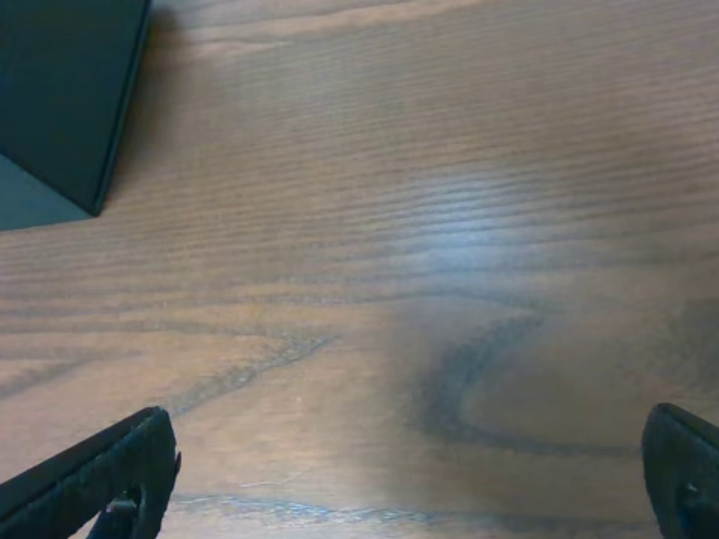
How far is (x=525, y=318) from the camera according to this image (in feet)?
0.59

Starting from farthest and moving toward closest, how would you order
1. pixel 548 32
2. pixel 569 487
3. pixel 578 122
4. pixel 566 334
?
pixel 548 32 → pixel 578 122 → pixel 566 334 → pixel 569 487

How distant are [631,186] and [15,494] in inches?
8.34

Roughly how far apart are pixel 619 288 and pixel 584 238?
0.02 metres

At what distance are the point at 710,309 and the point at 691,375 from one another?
26 mm

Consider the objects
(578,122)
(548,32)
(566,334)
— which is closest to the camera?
(566,334)

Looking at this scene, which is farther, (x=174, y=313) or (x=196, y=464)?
(x=174, y=313)

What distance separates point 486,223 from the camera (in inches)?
7.96

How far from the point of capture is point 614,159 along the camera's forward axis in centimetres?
20.0

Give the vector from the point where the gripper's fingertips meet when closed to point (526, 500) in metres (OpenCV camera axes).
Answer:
(0.047, 0.042, 0.061)

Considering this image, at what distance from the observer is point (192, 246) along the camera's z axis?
23.6cm

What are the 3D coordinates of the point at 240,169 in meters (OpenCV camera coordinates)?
(-0.059, -0.050, 0.249)

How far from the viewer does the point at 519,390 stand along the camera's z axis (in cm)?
17.1

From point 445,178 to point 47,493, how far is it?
18.4 centimetres

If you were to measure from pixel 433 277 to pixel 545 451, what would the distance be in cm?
7.7

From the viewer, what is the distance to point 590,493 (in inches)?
5.96

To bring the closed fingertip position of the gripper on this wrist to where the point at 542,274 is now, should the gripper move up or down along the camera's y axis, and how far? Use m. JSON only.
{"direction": "up", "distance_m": 0.032}

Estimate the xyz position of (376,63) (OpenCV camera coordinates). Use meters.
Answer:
(0.010, -0.110, 0.260)

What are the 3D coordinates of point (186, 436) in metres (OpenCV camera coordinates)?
(-0.067, 0.065, 0.196)

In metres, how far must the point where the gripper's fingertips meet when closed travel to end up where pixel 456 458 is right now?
0.08

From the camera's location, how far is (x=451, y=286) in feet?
0.64

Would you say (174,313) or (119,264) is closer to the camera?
(174,313)

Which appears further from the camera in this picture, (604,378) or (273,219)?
(273,219)

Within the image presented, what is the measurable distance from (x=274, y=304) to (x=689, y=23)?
0.782 feet

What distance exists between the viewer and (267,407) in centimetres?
19.2

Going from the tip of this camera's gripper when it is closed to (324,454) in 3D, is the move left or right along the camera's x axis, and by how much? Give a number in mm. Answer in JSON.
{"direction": "left", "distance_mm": 21}

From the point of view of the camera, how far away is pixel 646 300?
172 millimetres
